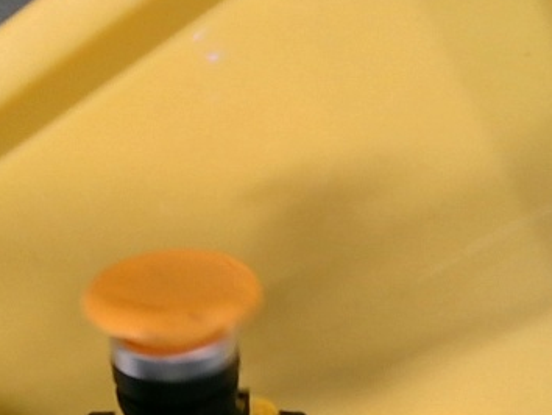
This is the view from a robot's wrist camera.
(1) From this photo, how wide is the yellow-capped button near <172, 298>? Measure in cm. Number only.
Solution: 3.9
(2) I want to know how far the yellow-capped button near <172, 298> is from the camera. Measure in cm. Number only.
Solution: 13.2
